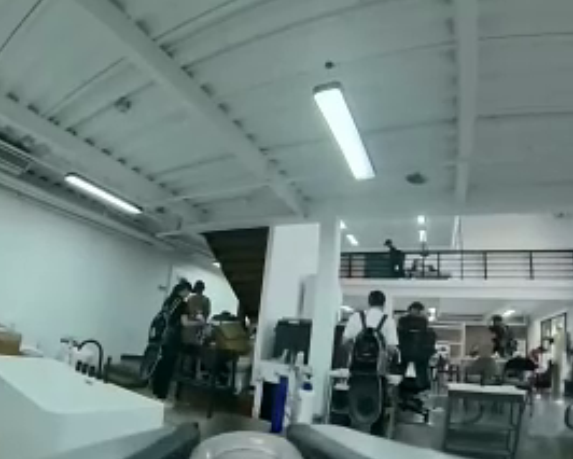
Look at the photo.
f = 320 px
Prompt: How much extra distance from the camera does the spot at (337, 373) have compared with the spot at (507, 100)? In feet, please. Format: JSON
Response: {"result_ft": 4.6}

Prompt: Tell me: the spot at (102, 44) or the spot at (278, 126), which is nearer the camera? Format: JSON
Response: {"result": "spot at (102, 44)"}

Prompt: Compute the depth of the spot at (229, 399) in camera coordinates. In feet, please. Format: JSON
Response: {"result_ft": 15.0}

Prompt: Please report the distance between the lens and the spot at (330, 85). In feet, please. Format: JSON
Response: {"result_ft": 7.6}

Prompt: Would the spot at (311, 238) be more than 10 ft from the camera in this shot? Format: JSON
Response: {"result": true}

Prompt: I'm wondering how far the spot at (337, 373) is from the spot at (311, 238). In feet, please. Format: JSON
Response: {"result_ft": 10.3}

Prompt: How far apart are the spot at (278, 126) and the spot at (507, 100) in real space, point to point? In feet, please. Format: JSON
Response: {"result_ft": 7.2}

